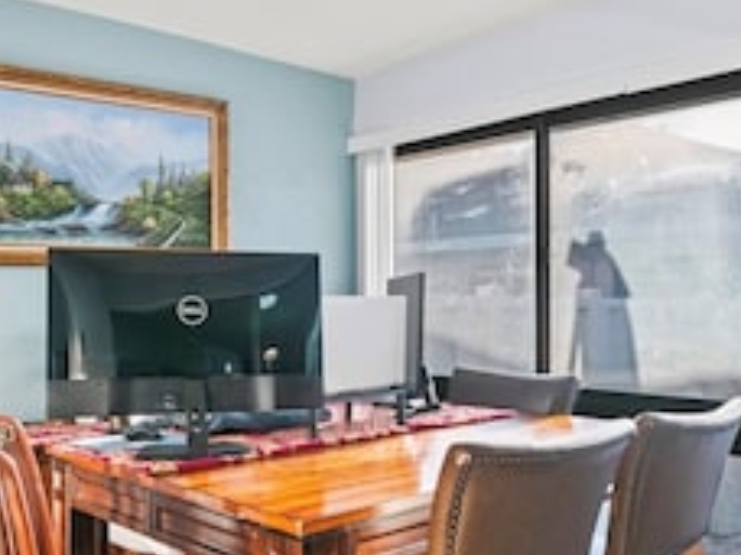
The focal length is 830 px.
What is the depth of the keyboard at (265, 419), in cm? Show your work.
Opposite edges: (211, 425), (319, 419)
Real size ~ 32.7 cm
Size in the image = sqrt((319 - 211)**2 + (425 - 419)**2) = 108 px
Distance = focal length * real size / size in the image = 830 * 32.7 / 108 = 251.3 cm
